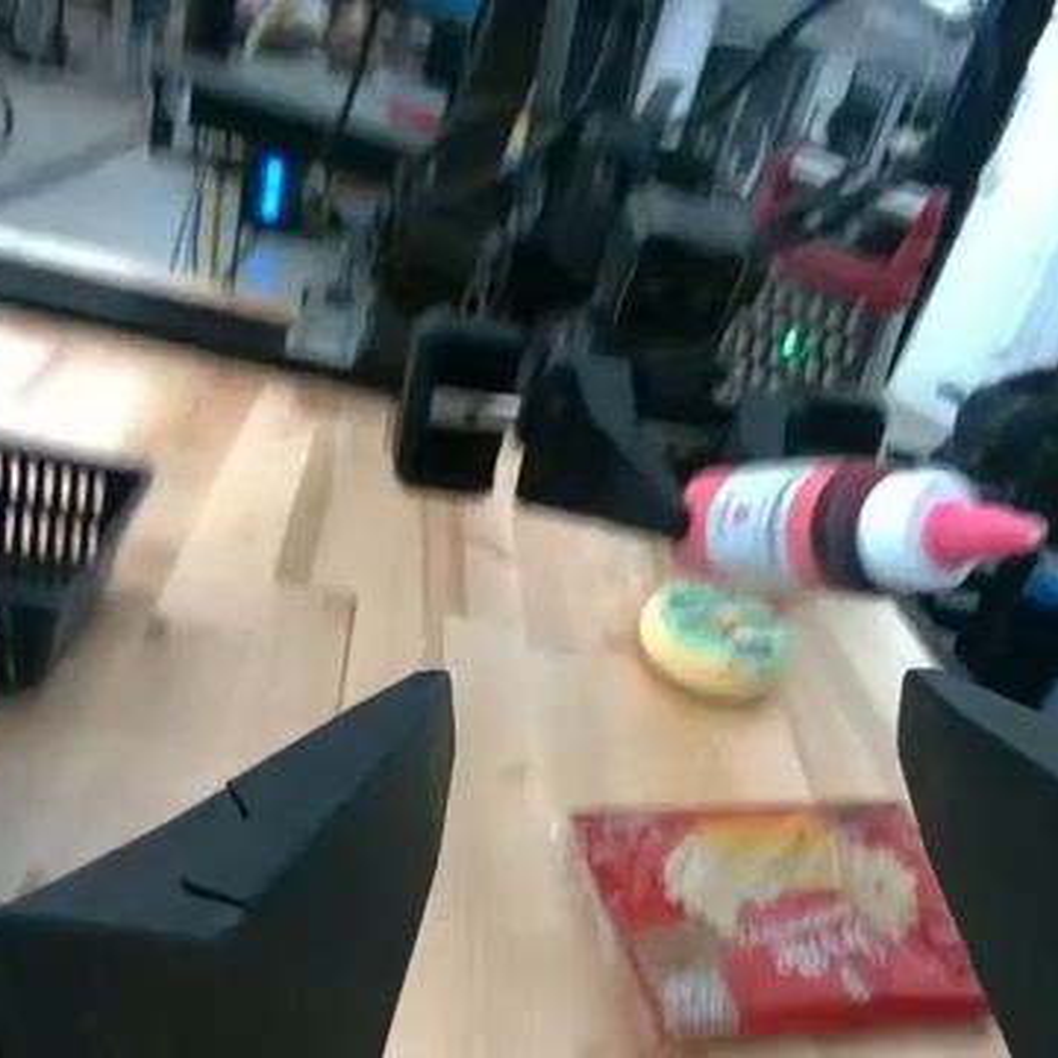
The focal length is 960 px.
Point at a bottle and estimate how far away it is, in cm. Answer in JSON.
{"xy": [836, 524], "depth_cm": 22.8}
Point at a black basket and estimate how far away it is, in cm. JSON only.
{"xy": [57, 498], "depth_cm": 41.5}
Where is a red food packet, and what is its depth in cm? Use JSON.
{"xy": [777, 912], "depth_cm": 35.1}
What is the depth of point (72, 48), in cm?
529.6
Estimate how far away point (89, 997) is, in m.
0.04
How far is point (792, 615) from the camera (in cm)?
60.9
